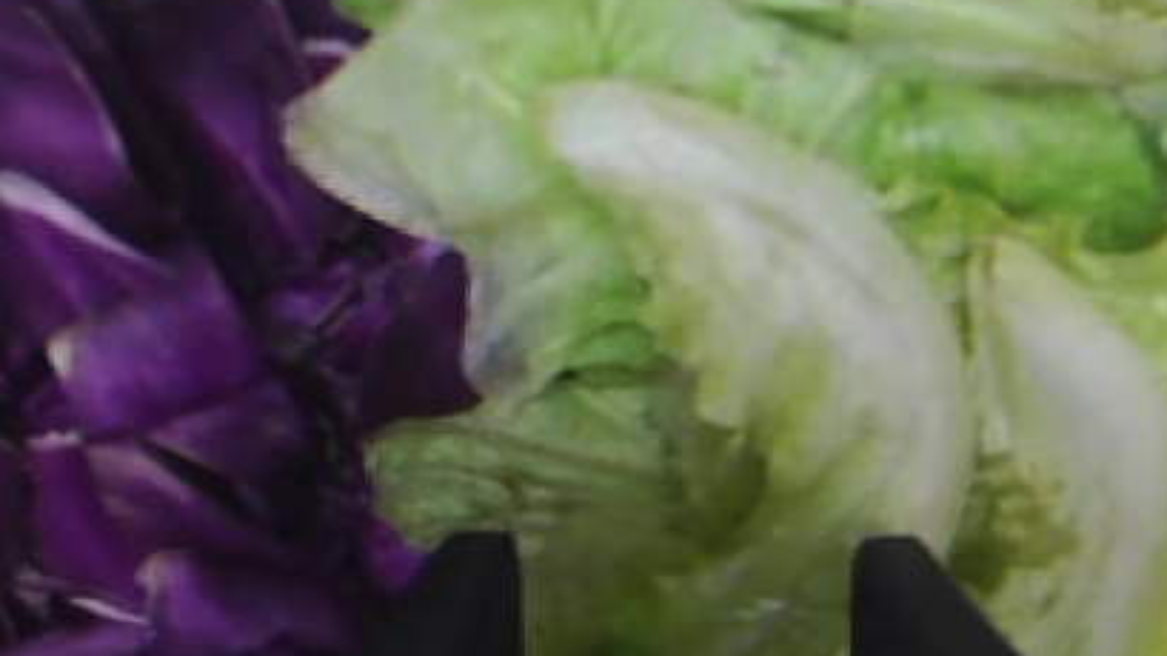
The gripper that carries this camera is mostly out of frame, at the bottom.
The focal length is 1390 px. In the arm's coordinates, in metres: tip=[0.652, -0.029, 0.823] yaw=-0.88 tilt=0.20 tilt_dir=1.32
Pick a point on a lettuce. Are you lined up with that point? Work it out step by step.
Lettuce: at (823, 389)
Spot straight below the gripper: (698, 595)
Error right in the picture ≈ 0.011 m
Error up in the picture ≈ 0.021 m
Picture right, in the arm's axes = (cos(yaw), sin(yaw)) = (cos(-0.88), sin(-0.88)) = (0.637, -0.771)
Picture up, in the arm's axes = (-sin(yaw), cos(yaw)) = (0.771, 0.637)
Move = error right · picture right + error up · picture up = 0.011 · (0.637, -0.771) + 0.021 · (0.771, 0.637) = (0.023, 0.005) m
Target = tip + move = (0.652, -0.029) + (0.023, 0.005) = (0.675, -0.024) m
Length of the move = √(0.023² + 0.005²) = 0.024 m
Lined up (within 0.02 m)? 0.024 ≥ 0.02, so no
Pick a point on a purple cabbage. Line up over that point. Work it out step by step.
Purple cabbage: at (44, 389)
Spot straight below the gripper: (698, 595)
Error right in the picture ≈ -0.068 m
Error up in the picture ≈ 0.013 m
Picture right, in the arm's axes = (cos(yaw), sin(yaw)) = (cos(-0.88), sin(-0.88)) = (0.637, -0.771)
Picture up, in the arm's axes = (-sin(yaw), cos(yaw)) = (0.771, 0.637)
Move = error right · picture right + error up · picture up = -0.068 · (0.637, -0.771) + 0.013 · (0.771, 0.637) = (-0.033, 0.061) m
Target = tip + move = (0.652, -0.029) + (-0.033, 0.061) = (0.619, 0.032) m
Length of the move = √((-0.033)² + 0.061²) = 0.069 m
Lined up before moving (within 0.02 m)? 0.069 ≥ 0.02, so no
